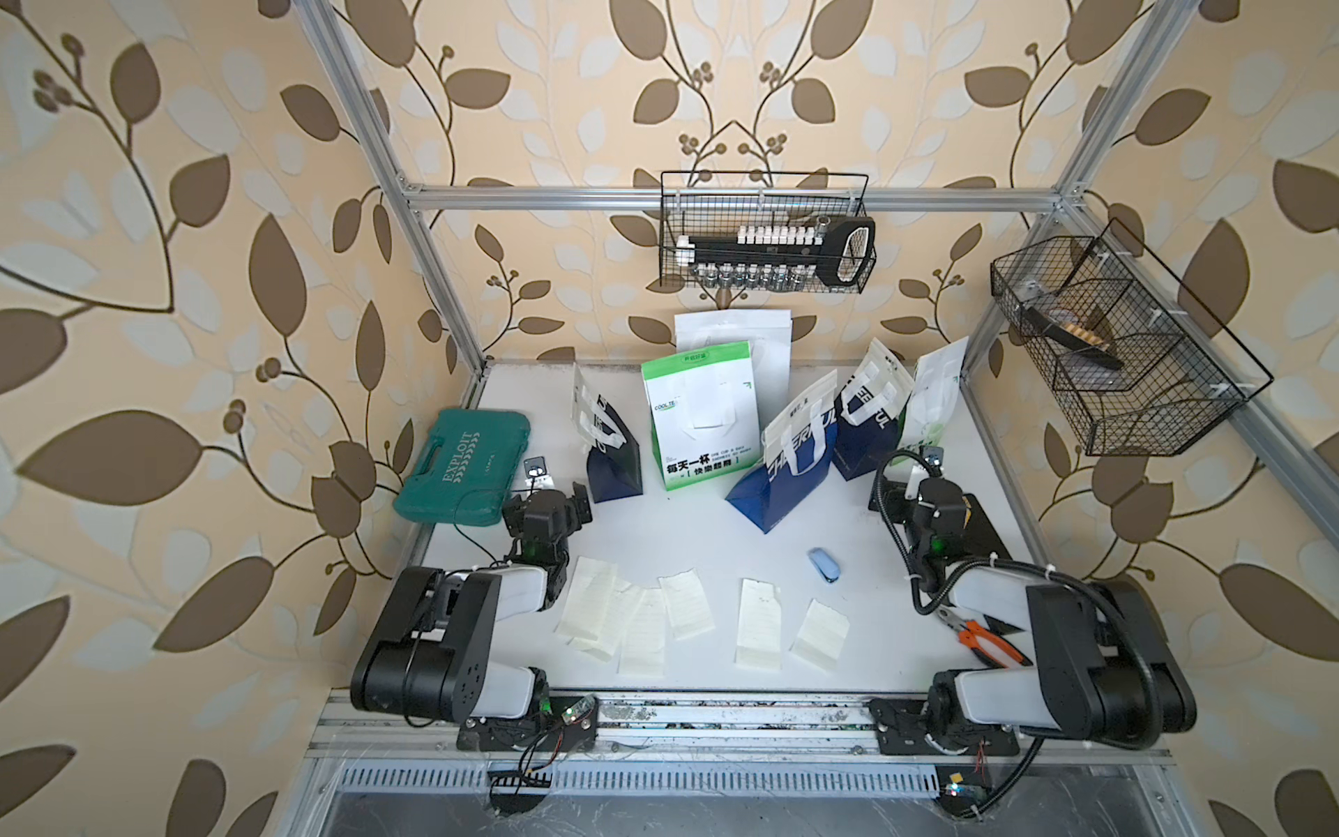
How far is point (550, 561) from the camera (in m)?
0.73
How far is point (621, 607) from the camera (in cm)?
87.4
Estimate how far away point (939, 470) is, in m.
0.78
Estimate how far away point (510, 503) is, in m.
0.85
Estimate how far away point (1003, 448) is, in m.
1.12
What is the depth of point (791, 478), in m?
0.88
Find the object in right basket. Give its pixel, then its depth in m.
(1066, 328), 0.760 m
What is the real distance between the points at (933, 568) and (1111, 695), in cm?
26.6
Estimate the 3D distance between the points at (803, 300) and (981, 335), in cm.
42.3
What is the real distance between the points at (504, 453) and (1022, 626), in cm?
86.6
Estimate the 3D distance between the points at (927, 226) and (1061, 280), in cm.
24.7
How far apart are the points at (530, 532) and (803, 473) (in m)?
0.47
